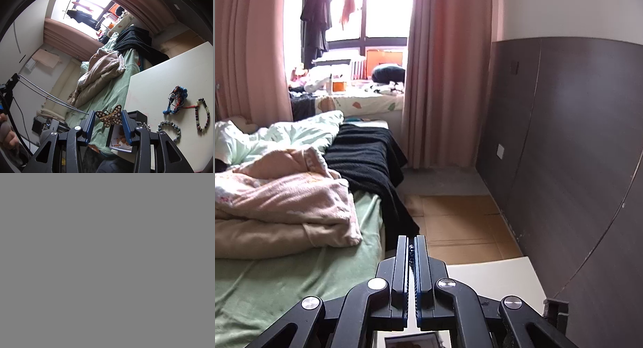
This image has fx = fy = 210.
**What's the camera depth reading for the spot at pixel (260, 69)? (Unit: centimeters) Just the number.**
121.7

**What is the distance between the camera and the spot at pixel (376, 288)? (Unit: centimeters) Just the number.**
7.1

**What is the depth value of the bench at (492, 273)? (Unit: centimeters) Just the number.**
52.9

